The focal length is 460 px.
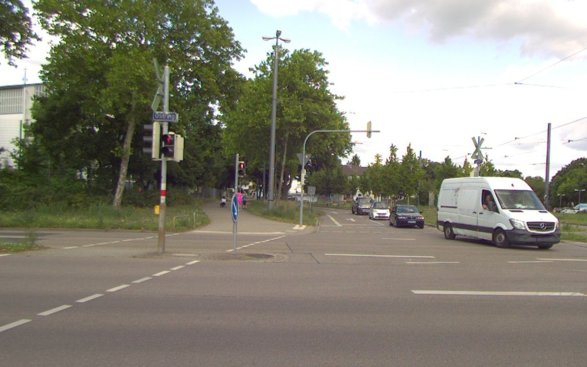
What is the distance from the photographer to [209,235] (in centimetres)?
1648

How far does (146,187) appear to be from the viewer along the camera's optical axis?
33380 millimetres

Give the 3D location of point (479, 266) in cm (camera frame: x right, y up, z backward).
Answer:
(414, -177, -1007)

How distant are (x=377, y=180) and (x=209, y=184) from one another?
2073 cm

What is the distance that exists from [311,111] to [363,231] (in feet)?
53.8

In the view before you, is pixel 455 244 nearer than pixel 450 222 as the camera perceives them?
Yes

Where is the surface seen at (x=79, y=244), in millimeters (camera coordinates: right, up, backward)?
(-5557, -1523, -12172)

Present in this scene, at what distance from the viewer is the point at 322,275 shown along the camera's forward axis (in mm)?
8268

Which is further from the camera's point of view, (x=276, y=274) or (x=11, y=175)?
(x=11, y=175)

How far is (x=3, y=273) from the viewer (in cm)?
787

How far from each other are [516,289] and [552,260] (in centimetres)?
509

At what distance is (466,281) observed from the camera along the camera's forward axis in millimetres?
8129

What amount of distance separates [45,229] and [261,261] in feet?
37.5

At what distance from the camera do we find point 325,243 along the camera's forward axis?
14129 mm

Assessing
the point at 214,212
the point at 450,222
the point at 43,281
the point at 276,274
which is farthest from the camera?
the point at 214,212

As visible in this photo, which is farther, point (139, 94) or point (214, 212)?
point (214, 212)

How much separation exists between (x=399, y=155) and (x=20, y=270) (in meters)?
39.4

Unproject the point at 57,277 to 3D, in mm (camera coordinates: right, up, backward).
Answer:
(-3788, -1461, -7533)

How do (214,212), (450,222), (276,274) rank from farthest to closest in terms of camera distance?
(214,212), (450,222), (276,274)

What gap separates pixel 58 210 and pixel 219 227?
8.49 m

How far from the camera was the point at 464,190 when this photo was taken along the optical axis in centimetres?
1816

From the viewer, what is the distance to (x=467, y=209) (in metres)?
17.7

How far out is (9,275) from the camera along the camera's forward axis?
7567 millimetres
